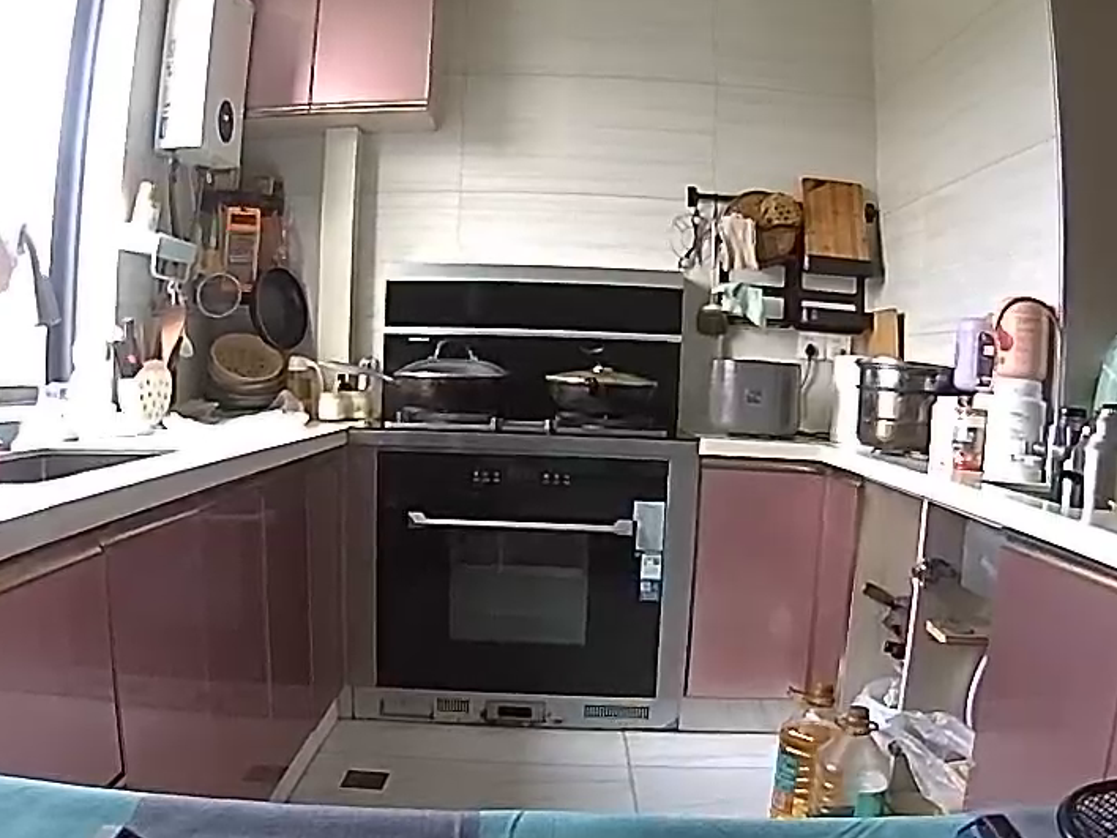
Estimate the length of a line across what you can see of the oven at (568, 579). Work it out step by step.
Real size ≈ 81.3 cm
Edges: (372, 573), (688, 584)
Size in the image = √((688 - 372)² + (584 - 573)²) = 316 px
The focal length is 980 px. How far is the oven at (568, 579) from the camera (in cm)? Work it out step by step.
Distance = focal length · real size / size in the image = 980 · 81.3 / 316 = 252.1 cm
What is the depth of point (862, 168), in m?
2.82
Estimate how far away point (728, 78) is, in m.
2.77
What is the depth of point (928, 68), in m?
2.31
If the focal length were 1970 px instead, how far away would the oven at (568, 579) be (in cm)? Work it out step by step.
Distance = focal length · real size / size in the image = 1970 · 81.3 / 316 = 506.8 cm
